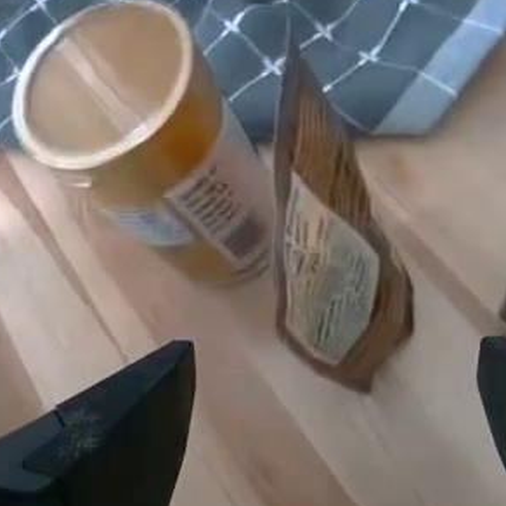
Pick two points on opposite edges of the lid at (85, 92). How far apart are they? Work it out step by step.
Physical span ≈ 5.7 cm
Endpoints: (18, 135), (187, 29)
Apparent span = √((187 - 18)² + (135 - 29)²) = 199 px
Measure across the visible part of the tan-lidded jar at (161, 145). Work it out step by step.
Physical span ≈ 5.1 cm
Endpoints: (81, 190), (228, 108)
Apparent span = √((228 - 81)² + (190 - 108)²) = 168 px
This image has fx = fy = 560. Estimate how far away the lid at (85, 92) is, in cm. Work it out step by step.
Distance from the camera = focal length × physical span / apparent span = 560 × 5.7 / 199 = 16.0 cm
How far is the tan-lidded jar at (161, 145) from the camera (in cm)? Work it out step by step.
Distance from the camera = focal length × physical span / apparent span = 560 × 5.1 / 168 = 17.0 cm
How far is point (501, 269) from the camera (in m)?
0.23
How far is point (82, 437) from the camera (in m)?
0.07
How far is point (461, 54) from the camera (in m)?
0.24
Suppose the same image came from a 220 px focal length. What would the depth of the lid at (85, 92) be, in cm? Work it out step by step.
Distance from the camera = focal length × physical span / apparent span = 220 × 5.7 / 199 = 6.3 cm
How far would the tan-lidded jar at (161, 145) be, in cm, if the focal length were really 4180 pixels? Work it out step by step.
Distance from the camera = focal length × physical span / apparent span = 4180 × 5.1 / 168 = 126.9 cm
